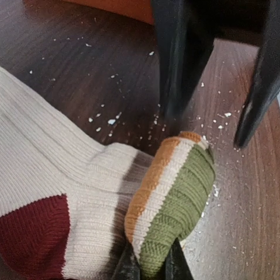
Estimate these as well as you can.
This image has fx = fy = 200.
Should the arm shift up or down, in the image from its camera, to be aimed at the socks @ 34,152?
Up

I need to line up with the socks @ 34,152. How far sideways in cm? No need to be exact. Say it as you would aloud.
Left seven centimetres

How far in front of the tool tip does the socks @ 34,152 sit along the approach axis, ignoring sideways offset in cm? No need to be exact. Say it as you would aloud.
Three centimetres

